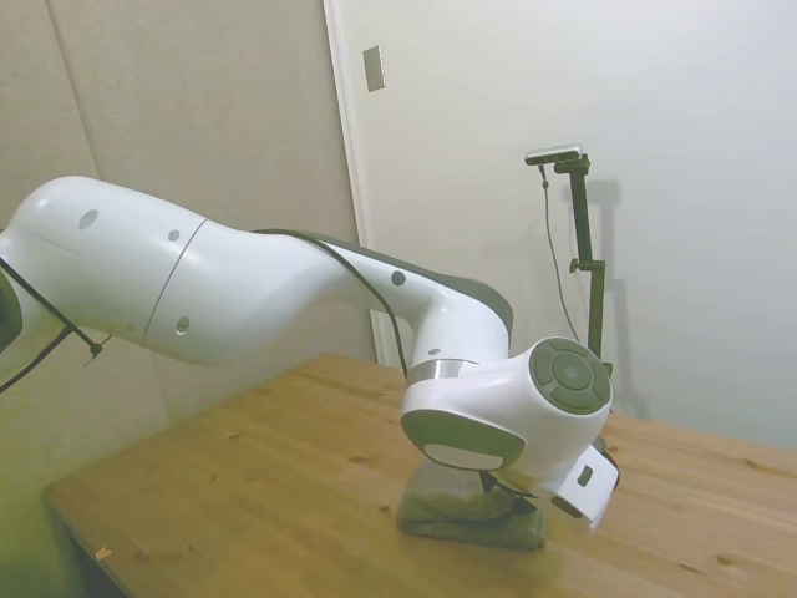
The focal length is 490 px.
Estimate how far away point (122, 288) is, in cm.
32.5
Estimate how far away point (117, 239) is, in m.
0.323
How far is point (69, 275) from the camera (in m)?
0.319
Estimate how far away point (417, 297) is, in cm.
47.0
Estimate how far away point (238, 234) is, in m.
0.372
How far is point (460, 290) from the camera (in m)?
0.475
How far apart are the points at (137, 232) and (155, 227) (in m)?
0.012
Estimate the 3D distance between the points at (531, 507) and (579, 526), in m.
0.079
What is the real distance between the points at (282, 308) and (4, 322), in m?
0.167
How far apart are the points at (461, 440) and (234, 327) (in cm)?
20.1
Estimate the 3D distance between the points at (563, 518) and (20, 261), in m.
0.546
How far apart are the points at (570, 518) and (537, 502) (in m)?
0.040
